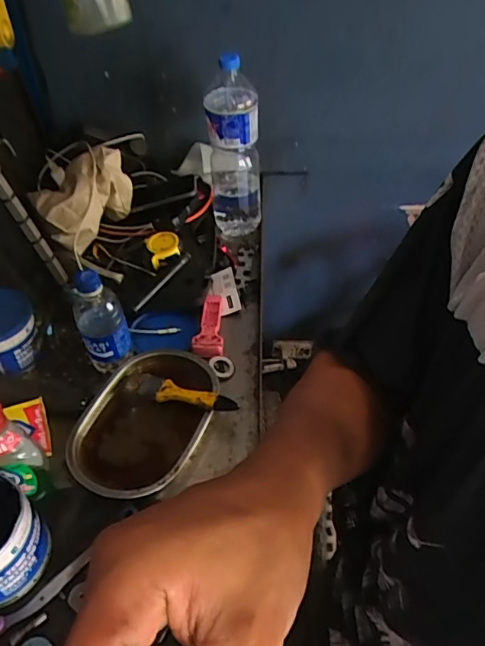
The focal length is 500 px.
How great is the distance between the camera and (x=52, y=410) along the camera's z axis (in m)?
0.68

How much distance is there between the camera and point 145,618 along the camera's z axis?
17.0 centimetres

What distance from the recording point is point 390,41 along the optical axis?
2.802 feet

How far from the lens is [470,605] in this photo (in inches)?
10.55

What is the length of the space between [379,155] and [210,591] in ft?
3.30

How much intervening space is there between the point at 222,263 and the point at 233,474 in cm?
67.5

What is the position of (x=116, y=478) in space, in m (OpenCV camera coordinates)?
(-0.149, 0.183, 0.588)

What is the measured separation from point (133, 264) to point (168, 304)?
115 millimetres

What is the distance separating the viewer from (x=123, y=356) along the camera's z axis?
0.71 meters

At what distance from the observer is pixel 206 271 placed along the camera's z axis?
796 millimetres

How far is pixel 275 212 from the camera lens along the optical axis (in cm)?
109.7

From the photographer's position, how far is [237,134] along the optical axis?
0.80 meters

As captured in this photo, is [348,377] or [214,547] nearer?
[214,547]

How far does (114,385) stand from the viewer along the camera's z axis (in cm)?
69.0

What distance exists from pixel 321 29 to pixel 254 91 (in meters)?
0.14

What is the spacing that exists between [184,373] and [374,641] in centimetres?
39.5

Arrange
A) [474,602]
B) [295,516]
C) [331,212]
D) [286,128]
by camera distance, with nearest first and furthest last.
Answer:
[295,516], [474,602], [286,128], [331,212]

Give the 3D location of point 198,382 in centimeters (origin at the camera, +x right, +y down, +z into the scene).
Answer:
(-6.1, 8.2, 69.4)

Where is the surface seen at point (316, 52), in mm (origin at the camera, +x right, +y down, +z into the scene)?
(119, -437, 809)

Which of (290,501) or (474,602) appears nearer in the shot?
(290,501)

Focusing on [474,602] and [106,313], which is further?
[106,313]

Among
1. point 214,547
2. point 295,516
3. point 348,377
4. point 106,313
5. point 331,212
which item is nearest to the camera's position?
point 214,547

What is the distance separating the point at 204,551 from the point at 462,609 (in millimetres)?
179
